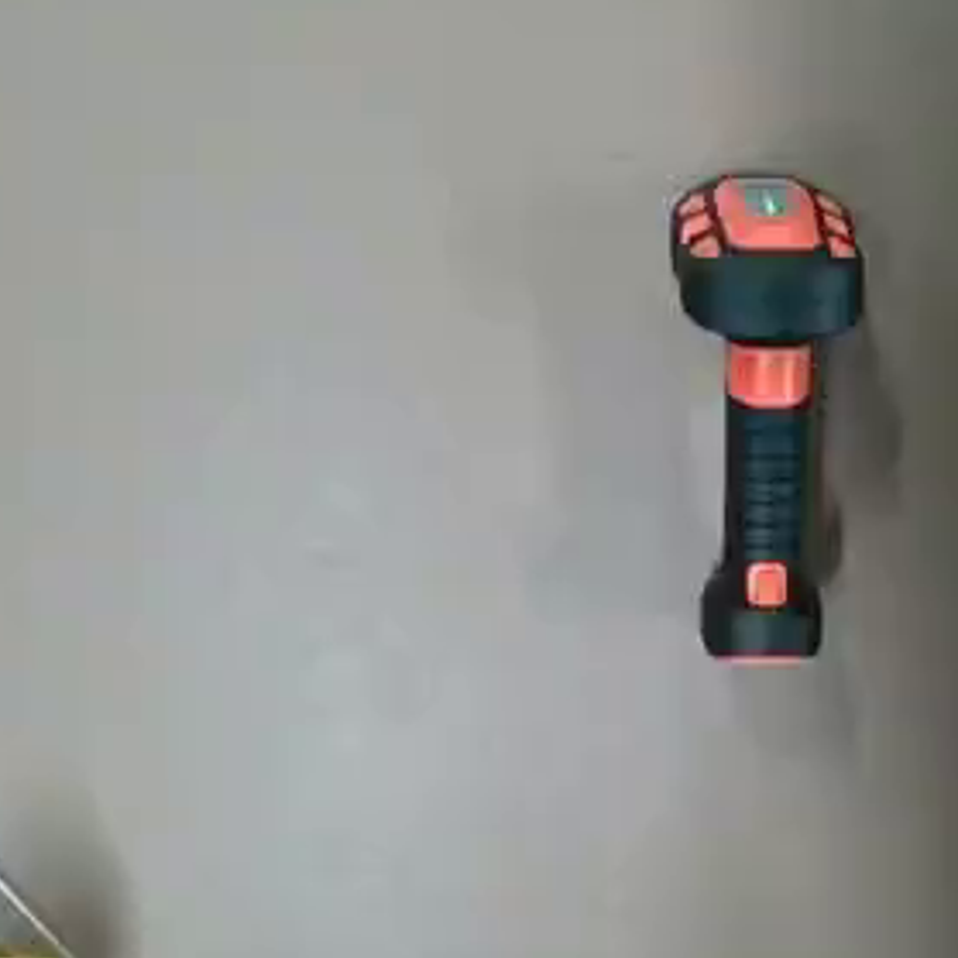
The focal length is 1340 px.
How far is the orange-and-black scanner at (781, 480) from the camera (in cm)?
51.5
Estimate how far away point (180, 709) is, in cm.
59.3
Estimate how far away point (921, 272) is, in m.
0.567
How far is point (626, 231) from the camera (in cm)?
56.4
